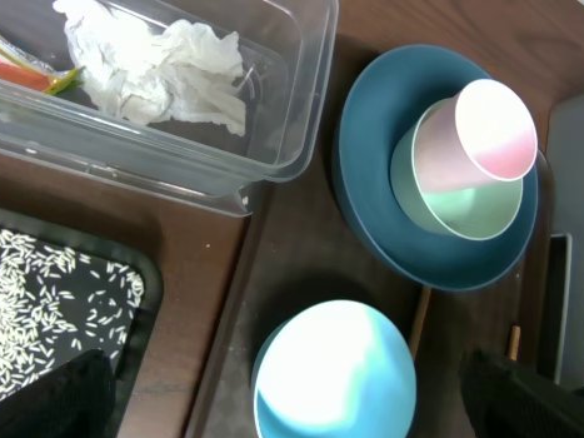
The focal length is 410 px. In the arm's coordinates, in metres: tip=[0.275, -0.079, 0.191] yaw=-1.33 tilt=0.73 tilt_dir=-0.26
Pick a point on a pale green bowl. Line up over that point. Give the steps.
Pale green bowl: at (472, 213)
Where the gripper would land: (167, 319)
Gap right in the image ≈ 0.239 m
Gap up in the image ≈ 0.087 m
Image right, in the arm's axes = (cos(yaw), sin(yaw)) = (cos(-1.33), sin(-1.33)) = (0.238, -0.971)
Image up, in the arm's axes = (-sin(yaw), cos(yaw)) = (0.971, 0.238)
Move = gap right · image right + gap up · image up = 0.239 · (0.238, -0.971) + 0.087 · (0.971, 0.238) = (0.141, -0.211) m
New position = tip + move = (0.275, -0.079) + (0.141, -0.211) = (0.416, -0.290) m
Distance to move = √(0.141² + (-0.211)²) = 0.254 m
Lined up already (within 0.02 m)? 0.254 ≥ 0.02, so no
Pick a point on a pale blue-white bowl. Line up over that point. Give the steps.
Pale blue-white bowl: at (333, 381)
Where the gripper would land: (167, 319)
Gap right in the image ≈ 0.123 m
Gap up in the image ≈ -0.047 m
Image right, in the arm's axes = (cos(yaw), sin(yaw)) = (cos(-1.33), sin(-1.33)) = (0.238, -0.971)
Image up, in the arm's axes = (-sin(yaw), cos(yaw)) = (0.971, 0.238)
Move = gap right · image right + gap up · image up = 0.123 · (0.238, -0.971) + (-0.047) · (0.971, 0.238) = (-0.016, -0.131) m
New position = tip + move = (0.275, -0.079) + (-0.016, -0.131) = (0.259, -0.210) m
Distance to move = √((-0.016)² + (-0.131)²) = 0.132 m
Lined up already (within 0.02 m)? 0.132 ≥ 0.02, so no
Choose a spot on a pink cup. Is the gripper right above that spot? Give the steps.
Pink cup: at (477, 135)
Where the gripper would land: (167, 319)
Gap right in the image ≈ 0.208 m
Gap up in the image ≈ 0.136 m
Image right, in the arm's axes = (cos(yaw), sin(yaw)) = (cos(-1.33), sin(-1.33)) = (0.238, -0.971)
Image up, in the arm's axes = (-sin(yaw), cos(yaw)) = (0.971, 0.238)
Move = gap right · image right + gap up · image up = 0.208 · (0.238, -0.971) + 0.136 · (0.971, 0.238) = (0.182, -0.170) m
New position = tip + move = (0.275, -0.079) + (0.182, -0.170) = (0.457, -0.249) m
Distance to move = √(0.182² + (-0.170)²) = 0.249 m
Lined up (within 0.02 m)? 0.249 ≥ 0.02, so no
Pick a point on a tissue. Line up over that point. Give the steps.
Tissue: at (158, 76)
Where the gripper would land: (167, 319)
Gap right in the image ≈ -0.019 m
Gap up in the image ≈ 0.158 m
Image right, in the arm's axes = (cos(yaw), sin(yaw)) = (cos(-1.33), sin(-1.33)) = (0.238, -0.971)
Image up, in the arm's axes = (-sin(yaw), cos(yaw)) = (0.971, 0.238)
Move = gap right · image right + gap up · image up = -0.019 · (0.238, -0.971) + 0.158 · (0.971, 0.238) = (0.149, 0.056) m
New position = tip + move = (0.275, -0.079) + (0.149, 0.056) = (0.424, -0.023) m
Distance to move = √(0.149² + 0.056²) = 0.159 m
Lined up already (within 0.02 m)? 0.159 ≥ 0.02, so no
